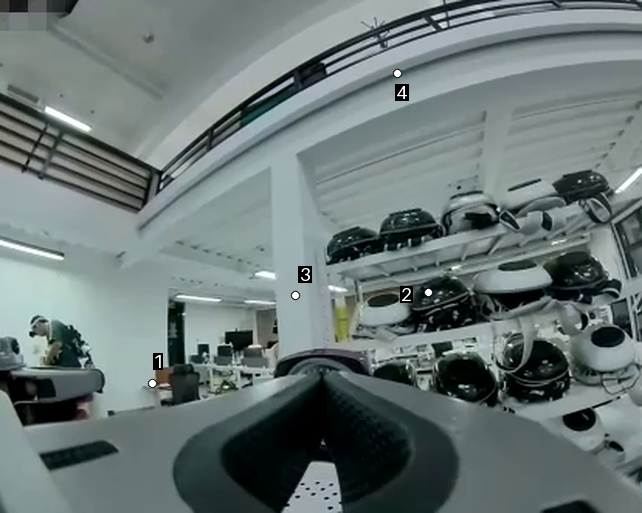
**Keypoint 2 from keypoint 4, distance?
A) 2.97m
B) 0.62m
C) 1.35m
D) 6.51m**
C

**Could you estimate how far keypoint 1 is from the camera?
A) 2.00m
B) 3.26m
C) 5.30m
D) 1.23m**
B

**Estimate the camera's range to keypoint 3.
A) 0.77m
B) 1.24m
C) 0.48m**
B

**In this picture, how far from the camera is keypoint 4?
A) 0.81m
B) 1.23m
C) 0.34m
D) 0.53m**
B

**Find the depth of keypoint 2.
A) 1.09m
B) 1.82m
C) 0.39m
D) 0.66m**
A

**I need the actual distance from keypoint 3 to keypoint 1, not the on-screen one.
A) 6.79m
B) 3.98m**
B

